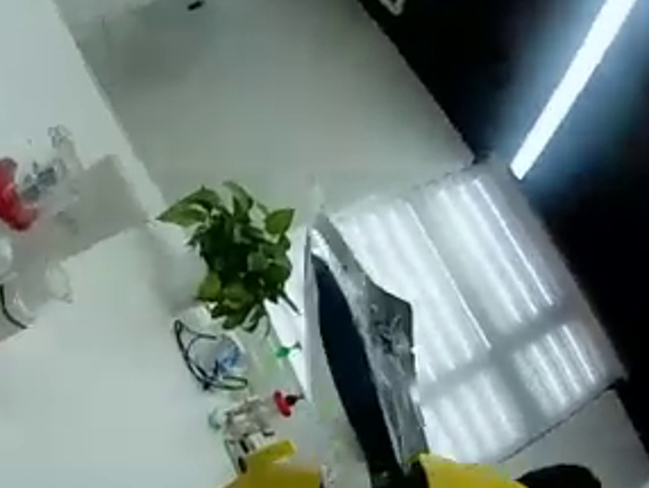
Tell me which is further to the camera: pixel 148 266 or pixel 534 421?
pixel 534 421

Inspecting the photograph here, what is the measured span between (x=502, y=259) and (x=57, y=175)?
2827 mm

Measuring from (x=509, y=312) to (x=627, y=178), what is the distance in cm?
104.7

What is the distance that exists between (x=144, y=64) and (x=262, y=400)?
2.919 m

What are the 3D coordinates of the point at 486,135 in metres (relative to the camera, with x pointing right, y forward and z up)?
(1.101, 3.094, 0.748)

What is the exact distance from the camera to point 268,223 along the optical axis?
4.231 ft

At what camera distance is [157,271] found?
1.159 m

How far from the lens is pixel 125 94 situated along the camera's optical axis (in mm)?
3080

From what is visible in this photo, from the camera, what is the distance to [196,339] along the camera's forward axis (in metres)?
1.115

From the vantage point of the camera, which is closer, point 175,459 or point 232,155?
point 175,459

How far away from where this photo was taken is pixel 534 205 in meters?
2.928

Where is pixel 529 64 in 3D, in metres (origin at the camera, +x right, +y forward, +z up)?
(1.198, 2.516, 1.068)

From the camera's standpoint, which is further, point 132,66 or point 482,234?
point 132,66

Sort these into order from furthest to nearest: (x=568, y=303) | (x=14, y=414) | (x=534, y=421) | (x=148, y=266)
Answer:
(x=568, y=303) → (x=534, y=421) → (x=148, y=266) → (x=14, y=414)

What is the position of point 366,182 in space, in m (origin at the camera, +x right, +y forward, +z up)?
(0.256, 2.929, 0.375)

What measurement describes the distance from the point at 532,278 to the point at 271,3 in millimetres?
2828

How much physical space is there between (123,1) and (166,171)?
1.136 meters

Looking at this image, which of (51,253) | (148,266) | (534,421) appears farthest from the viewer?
(534,421)

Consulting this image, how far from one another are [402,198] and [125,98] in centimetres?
203.2

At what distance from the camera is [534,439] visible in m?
2.398

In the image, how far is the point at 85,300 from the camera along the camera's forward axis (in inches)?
23.44

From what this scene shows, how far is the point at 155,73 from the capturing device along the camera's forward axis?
3.147m

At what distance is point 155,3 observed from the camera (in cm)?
338.1
